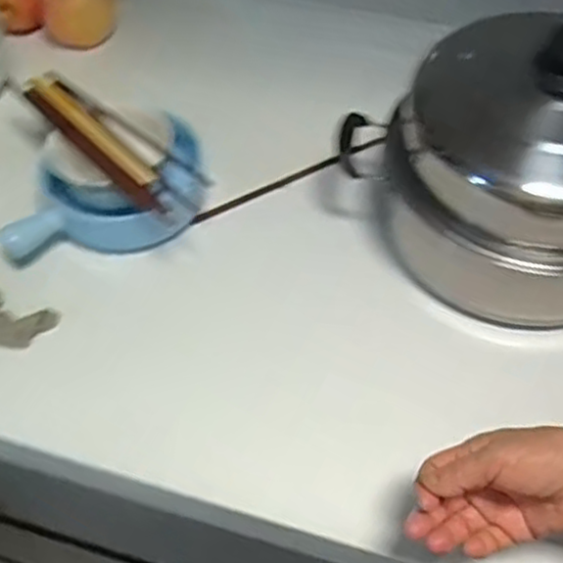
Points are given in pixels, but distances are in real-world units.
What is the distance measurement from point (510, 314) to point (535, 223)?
104mm

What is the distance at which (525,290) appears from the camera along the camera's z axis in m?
0.60

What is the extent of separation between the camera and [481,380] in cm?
63.4

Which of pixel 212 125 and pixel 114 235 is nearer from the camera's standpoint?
pixel 114 235

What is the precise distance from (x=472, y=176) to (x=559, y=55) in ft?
0.37

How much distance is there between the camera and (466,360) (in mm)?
634

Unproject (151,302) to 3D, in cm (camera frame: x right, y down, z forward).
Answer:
(-12.3, 2.0, 68.0)

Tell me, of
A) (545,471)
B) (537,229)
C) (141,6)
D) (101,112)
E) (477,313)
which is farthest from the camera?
(141,6)

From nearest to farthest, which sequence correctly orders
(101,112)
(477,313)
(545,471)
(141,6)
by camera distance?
(545,471)
(477,313)
(101,112)
(141,6)

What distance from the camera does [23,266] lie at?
0.67 metres

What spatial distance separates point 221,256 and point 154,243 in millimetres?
65

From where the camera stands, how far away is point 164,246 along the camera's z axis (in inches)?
27.09

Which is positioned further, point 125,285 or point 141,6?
point 141,6

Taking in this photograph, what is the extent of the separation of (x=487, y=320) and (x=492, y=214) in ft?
0.39

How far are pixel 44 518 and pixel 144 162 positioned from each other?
0.49 metres

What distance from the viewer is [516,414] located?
630 millimetres

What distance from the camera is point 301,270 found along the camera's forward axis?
2.193 feet

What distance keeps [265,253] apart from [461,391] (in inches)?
8.72

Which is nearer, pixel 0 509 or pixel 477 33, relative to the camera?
pixel 477 33

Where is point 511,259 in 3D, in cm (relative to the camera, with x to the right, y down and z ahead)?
(18.2, -1.7, 56.3)

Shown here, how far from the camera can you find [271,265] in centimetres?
67.7

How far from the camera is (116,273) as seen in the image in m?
0.68

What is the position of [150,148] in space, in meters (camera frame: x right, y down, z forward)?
(-0.118, -0.120, 0.663)
